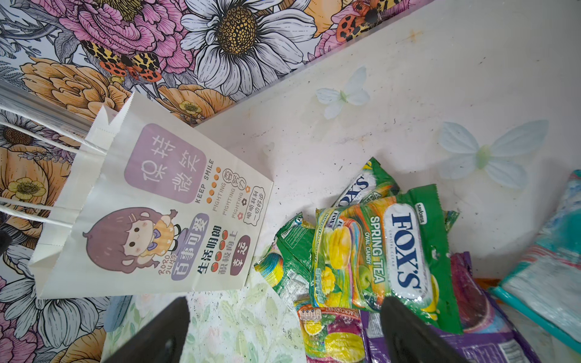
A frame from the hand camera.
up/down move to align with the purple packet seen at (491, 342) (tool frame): 10.4 centimeters down
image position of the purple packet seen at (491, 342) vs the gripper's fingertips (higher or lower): lower
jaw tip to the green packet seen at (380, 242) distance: 18.0 centimeters
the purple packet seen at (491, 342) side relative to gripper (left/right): right
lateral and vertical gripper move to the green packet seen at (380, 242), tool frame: 10.9 centimeters right, 7.0 centimeters down
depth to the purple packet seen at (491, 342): 17.8 centimeters
